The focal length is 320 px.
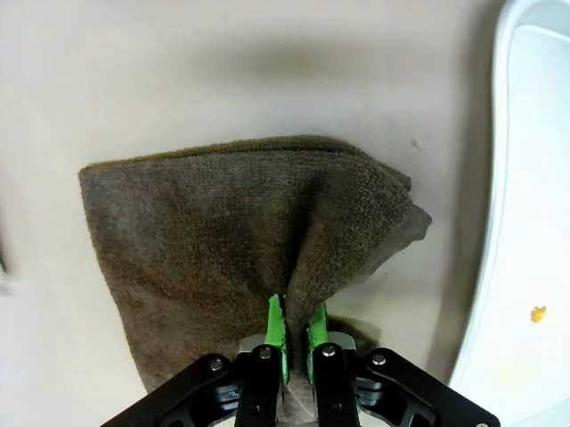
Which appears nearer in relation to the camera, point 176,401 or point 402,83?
point 176,401

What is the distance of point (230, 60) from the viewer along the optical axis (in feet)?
0.393

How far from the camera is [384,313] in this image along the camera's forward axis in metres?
0.160

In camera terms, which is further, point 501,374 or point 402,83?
point 501,374

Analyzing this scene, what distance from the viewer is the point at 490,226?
4.54 inches

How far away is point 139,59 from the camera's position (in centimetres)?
11.9

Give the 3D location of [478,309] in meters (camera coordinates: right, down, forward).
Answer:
(0.089, 0.041, 0.128)

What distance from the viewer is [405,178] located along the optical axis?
133 millimetres

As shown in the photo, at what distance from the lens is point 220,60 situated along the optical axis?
0.393 ft

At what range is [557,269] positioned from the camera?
150 mm

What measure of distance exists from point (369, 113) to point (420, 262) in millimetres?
76

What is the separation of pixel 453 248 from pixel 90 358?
0.772 ft

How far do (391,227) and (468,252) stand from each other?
2.27 inches

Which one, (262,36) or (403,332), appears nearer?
(262,36)

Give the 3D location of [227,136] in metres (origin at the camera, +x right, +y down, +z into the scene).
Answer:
(-0.024, -0.035, 0.131)

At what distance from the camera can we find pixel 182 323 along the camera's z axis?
155 millimetres

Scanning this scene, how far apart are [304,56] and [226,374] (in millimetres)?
118

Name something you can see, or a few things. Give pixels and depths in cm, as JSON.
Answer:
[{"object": "brown cloth", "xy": [215, 223], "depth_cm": 13.6}]
